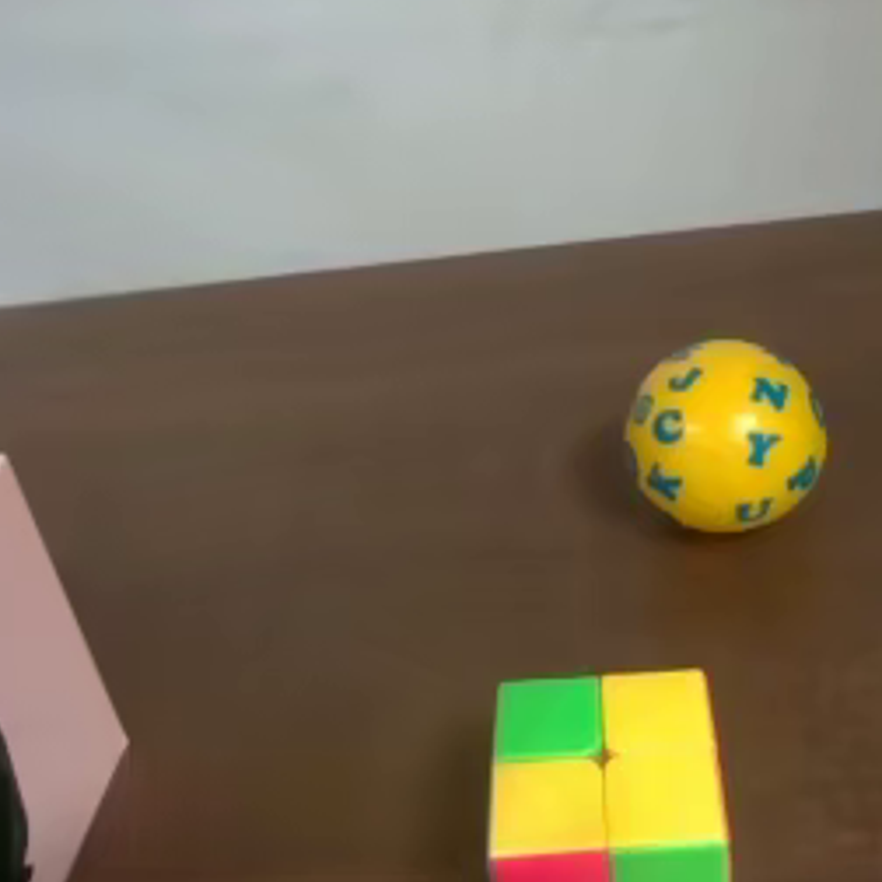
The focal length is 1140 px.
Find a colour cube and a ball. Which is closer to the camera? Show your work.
Colour cube: at (610, 824), depth ≈ 23.3 cm
Ball: at (726, 418), depth ≈ 35.6 cm
Compare the depths: 23.3 < 35.6
Closer to the camera: colour cube
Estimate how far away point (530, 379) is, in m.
0.501
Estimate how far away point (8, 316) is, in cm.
61.7
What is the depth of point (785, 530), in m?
0.393
